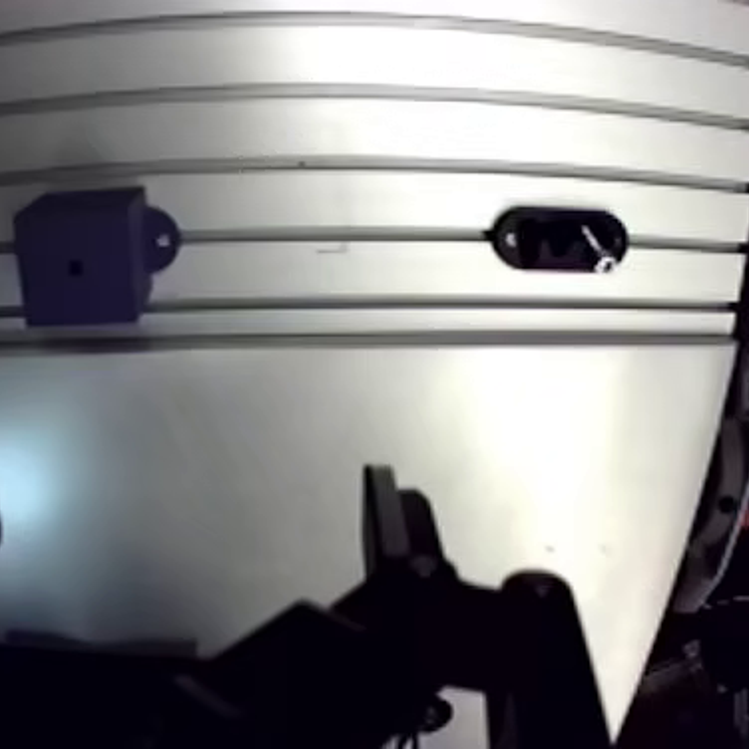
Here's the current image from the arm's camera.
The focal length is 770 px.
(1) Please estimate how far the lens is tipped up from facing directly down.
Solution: 23 degrees
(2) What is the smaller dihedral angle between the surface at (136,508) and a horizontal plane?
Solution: 0 degrees
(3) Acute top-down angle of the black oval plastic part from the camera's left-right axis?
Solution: 2 degrees
